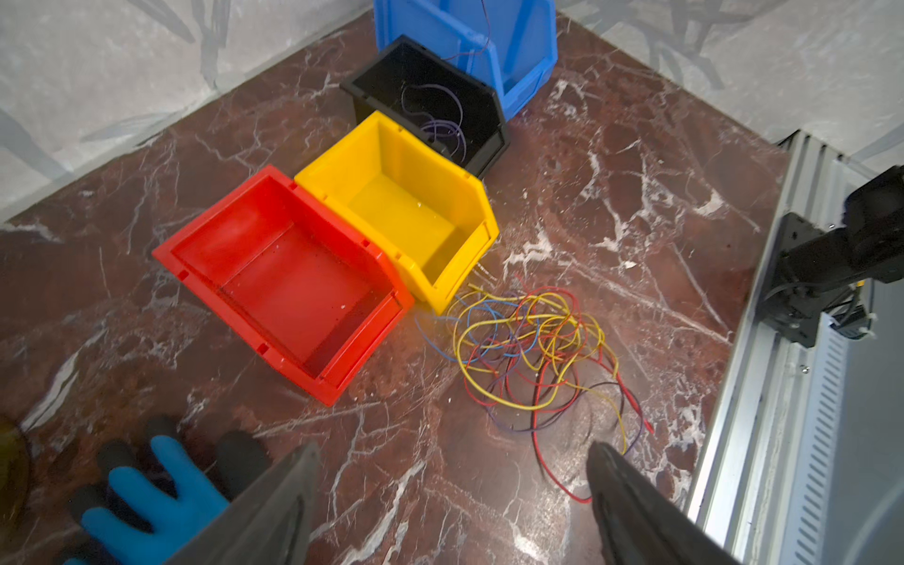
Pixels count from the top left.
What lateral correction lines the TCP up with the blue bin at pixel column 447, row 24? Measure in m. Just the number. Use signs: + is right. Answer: -0.003
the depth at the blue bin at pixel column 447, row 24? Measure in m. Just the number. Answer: 0.374
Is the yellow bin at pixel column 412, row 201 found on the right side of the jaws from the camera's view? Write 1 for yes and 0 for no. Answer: 0
